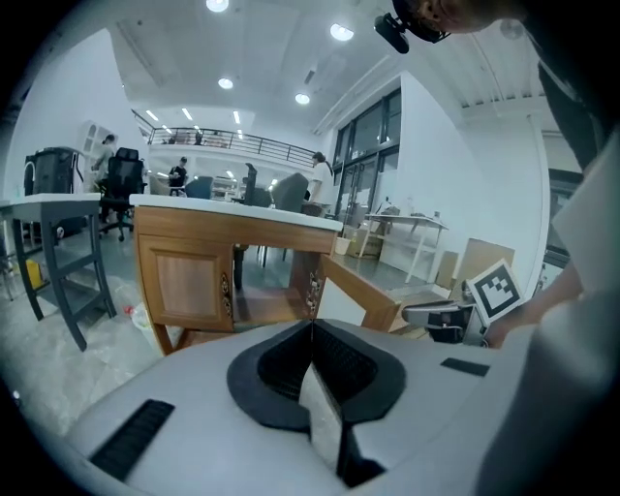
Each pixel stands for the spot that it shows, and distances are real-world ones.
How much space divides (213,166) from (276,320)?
6.877 metres

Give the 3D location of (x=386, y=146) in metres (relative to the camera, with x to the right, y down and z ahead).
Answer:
(1.838, -2.507, 3.028)

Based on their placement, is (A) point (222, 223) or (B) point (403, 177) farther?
(B) point (403, 177)

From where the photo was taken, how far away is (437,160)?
1.762 m

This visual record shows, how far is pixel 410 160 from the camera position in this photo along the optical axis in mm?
2238

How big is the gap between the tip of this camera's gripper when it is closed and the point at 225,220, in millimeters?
340

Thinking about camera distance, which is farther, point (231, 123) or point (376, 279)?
point (231, 123)

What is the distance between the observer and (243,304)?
512 millimetres

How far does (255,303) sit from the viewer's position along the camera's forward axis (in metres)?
0.534

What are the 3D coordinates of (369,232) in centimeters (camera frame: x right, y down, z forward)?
(97.5, -25.0, 240.7)

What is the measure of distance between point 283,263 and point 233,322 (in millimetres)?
1072

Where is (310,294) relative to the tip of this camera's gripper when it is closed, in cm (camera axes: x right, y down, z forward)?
(-1.6, 12.4, 42.0)

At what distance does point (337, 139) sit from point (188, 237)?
700.0 centimetres

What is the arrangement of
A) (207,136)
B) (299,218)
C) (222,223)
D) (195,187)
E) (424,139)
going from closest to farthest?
1. (222,223)
2. (299,218)
3. (195,187)
4. (424,139)
5. (207,136)

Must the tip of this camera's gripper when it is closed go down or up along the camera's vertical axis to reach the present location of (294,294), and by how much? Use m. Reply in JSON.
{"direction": "down", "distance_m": 0.173}

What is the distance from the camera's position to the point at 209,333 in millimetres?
602

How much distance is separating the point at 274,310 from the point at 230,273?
0.247m

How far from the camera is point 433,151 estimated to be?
1.803m

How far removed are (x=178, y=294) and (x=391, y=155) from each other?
14.315ft

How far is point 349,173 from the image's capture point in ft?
15.144

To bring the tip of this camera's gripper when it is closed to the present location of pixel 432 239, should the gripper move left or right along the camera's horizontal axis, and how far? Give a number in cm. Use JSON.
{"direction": "right", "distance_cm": 165.0}

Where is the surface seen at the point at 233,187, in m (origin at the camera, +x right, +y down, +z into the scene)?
(-3.203, -2.413, 5.312)

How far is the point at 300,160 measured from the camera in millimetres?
6020

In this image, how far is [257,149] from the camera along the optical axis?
5.280 m

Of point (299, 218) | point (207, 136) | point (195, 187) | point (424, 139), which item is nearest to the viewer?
point (299, 218)

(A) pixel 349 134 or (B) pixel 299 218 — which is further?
(A) pixel 349 134

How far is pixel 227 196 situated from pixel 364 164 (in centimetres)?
514.3
